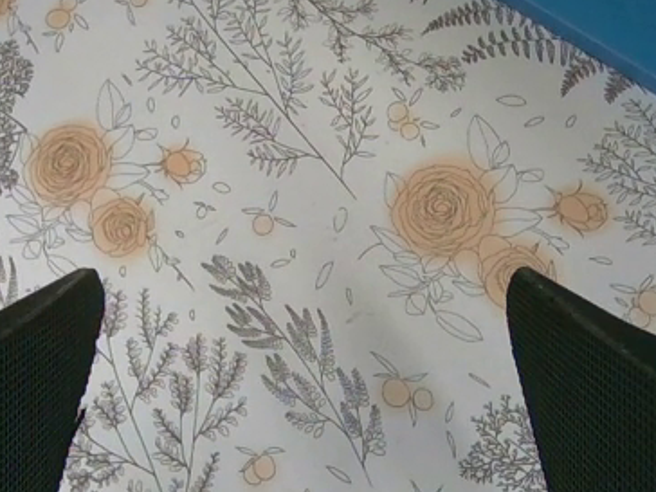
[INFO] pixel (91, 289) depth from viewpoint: 142 mm
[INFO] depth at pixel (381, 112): 311 mm
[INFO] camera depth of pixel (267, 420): 291 mm
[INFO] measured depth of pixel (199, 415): 294 mm
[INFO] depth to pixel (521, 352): 141 mm
